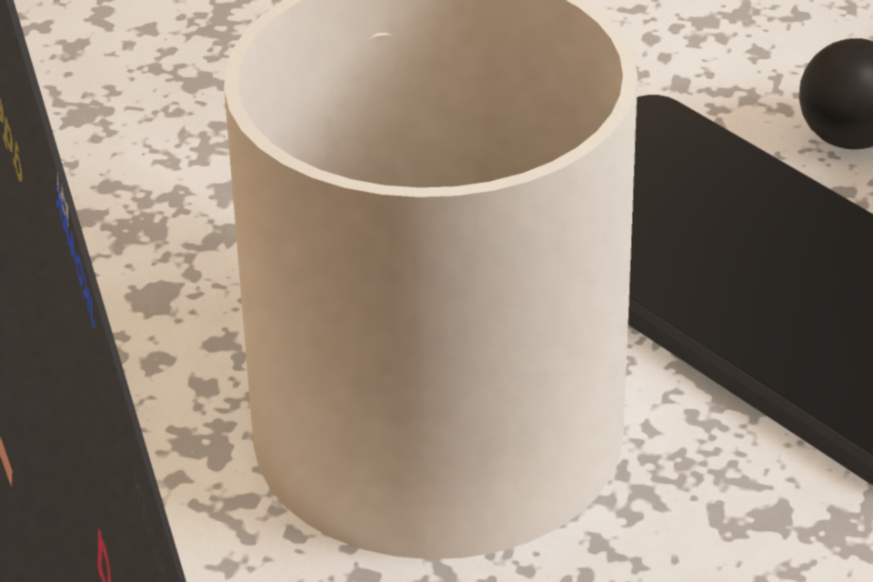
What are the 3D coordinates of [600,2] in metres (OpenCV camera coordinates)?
(0.047, -0.083, 0.754)

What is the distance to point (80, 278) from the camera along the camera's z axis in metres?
0.442

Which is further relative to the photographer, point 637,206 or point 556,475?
point 637,206

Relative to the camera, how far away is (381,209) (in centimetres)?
51.8

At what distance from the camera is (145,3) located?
0.757m

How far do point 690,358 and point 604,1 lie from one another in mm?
164

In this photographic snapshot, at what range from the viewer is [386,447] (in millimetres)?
559

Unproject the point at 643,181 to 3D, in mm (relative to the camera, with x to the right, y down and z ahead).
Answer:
(53, -28, 672)

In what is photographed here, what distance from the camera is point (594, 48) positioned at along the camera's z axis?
1.863ft

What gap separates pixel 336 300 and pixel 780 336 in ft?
0.439

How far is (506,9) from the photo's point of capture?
22.92 inches

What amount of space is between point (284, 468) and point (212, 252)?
0.098m

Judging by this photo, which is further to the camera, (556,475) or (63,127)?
(63,127)

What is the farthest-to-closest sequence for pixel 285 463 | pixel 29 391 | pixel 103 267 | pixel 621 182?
pixel 103 267
pixel 285 463
pixel 621 182
pixel 29 391

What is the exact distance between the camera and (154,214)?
678mm

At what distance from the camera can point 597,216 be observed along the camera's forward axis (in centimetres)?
53.9

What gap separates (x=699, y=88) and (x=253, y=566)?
0.216 metres
